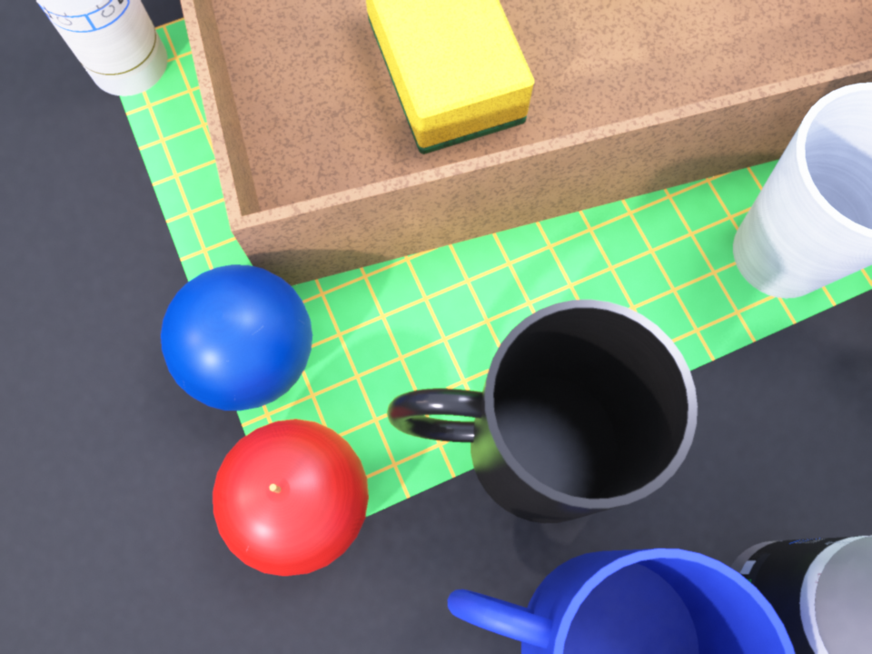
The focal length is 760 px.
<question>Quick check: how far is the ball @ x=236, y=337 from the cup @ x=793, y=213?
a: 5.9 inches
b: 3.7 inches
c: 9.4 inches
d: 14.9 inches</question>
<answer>c</answer>
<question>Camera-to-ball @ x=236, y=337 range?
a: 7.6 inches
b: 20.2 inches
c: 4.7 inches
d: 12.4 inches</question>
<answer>d</answer>
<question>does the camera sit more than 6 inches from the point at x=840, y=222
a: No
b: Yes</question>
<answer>b</answer>
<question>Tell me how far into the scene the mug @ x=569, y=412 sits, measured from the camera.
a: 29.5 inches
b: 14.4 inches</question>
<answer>b</answer>
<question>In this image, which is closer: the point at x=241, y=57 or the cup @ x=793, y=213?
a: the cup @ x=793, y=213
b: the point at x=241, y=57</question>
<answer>a</answer>
